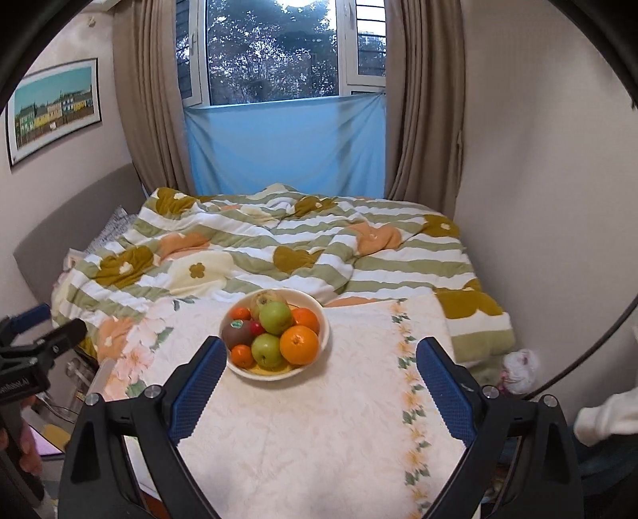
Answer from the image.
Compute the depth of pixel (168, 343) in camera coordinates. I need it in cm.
Measured from the camera, pixel (168, 343) is 41.5 cm away.
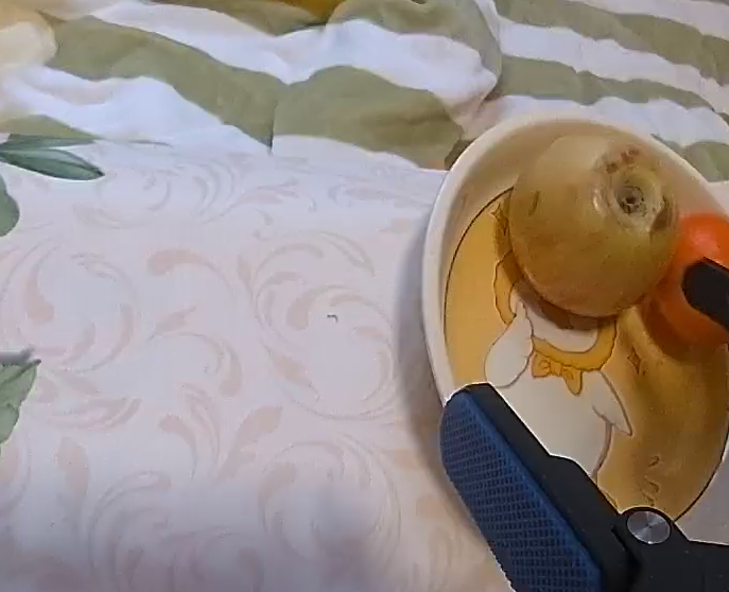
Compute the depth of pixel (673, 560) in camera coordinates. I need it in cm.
Measured from the camera, pixel (673, 560) is 7.5 cm away.
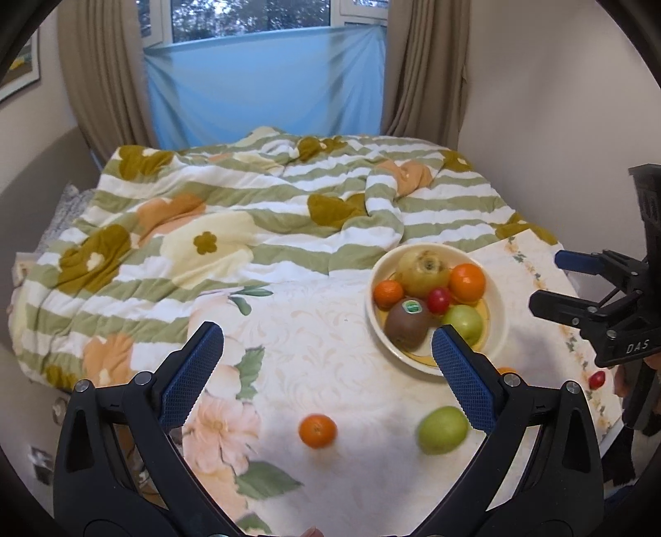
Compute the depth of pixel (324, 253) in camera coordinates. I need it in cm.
Measured from the camera, pixel (324, 253) is 63.5 cm away.
